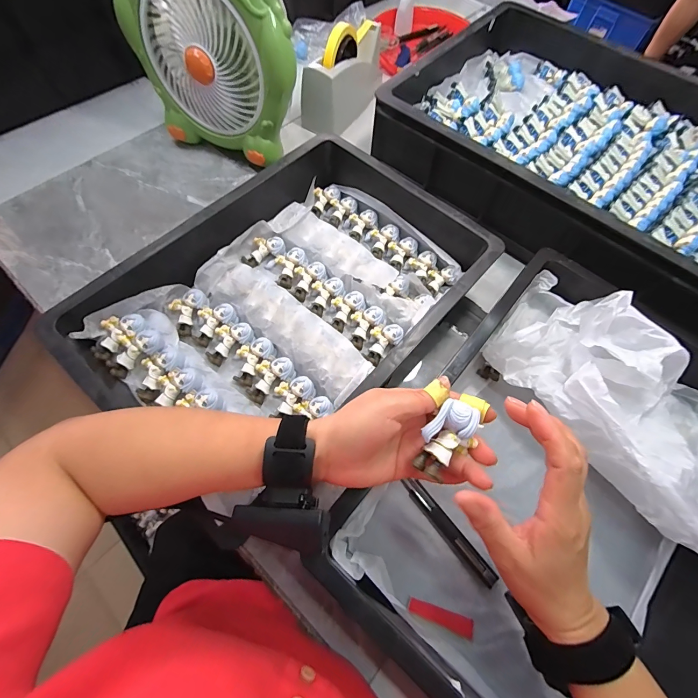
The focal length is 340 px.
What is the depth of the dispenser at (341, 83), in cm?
61.5
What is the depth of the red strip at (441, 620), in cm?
33.1
